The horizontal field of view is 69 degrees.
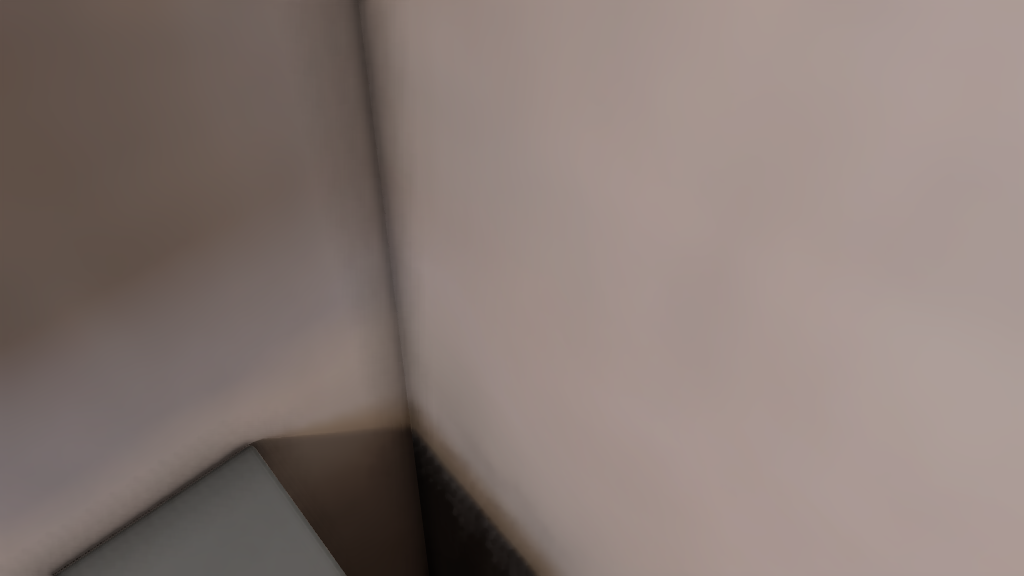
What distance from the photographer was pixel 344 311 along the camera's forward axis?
49.6 centimetres

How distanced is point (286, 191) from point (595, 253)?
180 millimetres

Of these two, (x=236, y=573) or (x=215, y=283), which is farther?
(x=236, y=573)

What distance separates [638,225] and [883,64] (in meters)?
0.109

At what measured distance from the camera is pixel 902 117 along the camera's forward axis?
0.542ft

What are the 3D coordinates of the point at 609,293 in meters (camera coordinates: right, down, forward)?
(0.040, 0.002, 0.300)

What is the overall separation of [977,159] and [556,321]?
213 millimetres

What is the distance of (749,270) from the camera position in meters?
0.230

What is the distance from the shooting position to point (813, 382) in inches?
9.21

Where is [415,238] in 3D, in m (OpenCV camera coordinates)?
(-0.057, -0.029, 0.436)

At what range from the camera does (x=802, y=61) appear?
177 mm

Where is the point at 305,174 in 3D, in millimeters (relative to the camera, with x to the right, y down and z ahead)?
(-108, -59, 386)

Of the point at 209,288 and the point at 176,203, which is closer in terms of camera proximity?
the point at 176,203

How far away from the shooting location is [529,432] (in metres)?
0.460

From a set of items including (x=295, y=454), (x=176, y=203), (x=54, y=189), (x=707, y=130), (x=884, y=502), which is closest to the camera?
(x=707, y=130)

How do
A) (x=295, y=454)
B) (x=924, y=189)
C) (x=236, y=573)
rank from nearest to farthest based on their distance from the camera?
(x=924, y=189)
(x=236, y=573)
(x=295, y=454)

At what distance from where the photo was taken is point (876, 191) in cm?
18.0

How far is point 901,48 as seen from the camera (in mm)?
157

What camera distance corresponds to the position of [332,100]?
1.196 feet

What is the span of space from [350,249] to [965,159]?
35.5 cm

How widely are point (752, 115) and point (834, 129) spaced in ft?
0.077

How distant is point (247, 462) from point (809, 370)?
0.405 m

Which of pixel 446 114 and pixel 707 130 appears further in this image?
pixel 446 114
